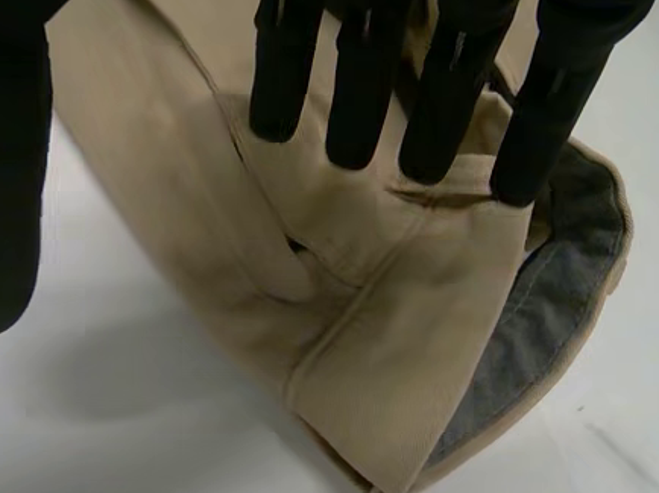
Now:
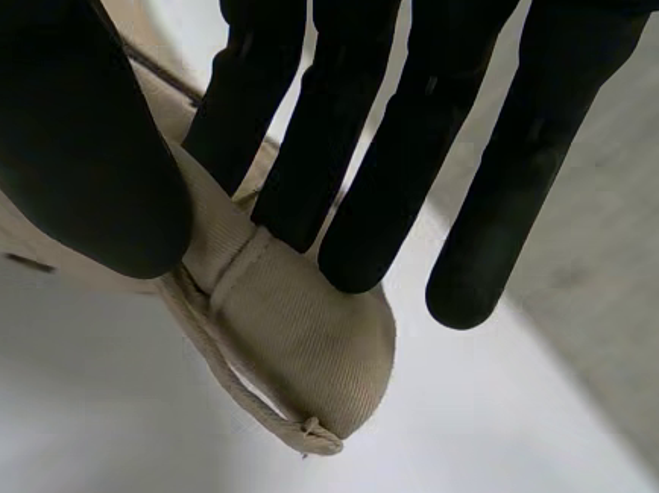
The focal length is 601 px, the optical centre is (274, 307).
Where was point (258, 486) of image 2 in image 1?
[640, 422]
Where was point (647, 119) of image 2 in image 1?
out of view
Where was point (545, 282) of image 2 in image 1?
out of view
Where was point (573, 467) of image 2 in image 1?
out of view
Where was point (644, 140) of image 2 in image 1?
out of view
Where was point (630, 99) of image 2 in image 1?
out of view
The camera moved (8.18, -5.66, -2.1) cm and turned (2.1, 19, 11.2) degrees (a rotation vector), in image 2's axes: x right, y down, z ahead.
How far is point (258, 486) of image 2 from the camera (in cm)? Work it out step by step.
In image 1: (640, 422)
Lens distortion: small
With the camera's turn undone = (640, 422) rotated by (-2.1, -19, -11.2) degrees = (422, 382)
Shift in x = 422 − 258 = 164 px
Pixels from centre = 422 − 274 = 148 px
Depth = (focal length × move right − pixels from centre × move ahead) ÷ shift = (601 × 8.18 − 148 × (-2.1)) ÷ 164 = (4916.18 − (-310.8)) ÷ 164 = 5226.98 ÷ 164 = 31.9 cm
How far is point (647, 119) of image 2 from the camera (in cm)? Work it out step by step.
In image 1: out of view, so can't triangulate
Estimated depth ≈ 57.8 cm
